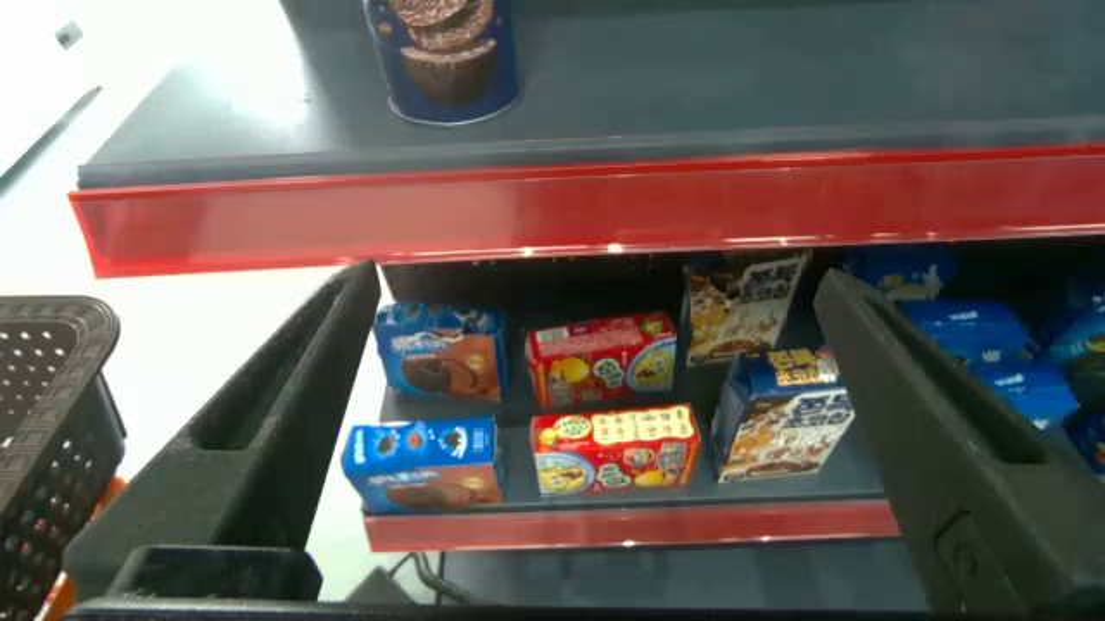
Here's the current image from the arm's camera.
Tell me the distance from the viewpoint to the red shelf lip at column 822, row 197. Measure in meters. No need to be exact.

about 0.25 meters

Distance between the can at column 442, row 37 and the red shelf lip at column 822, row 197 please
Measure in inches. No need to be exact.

about 7 inches

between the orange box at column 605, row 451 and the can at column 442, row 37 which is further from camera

the orange box

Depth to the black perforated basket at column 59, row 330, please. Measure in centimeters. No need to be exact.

about 27 centimeters

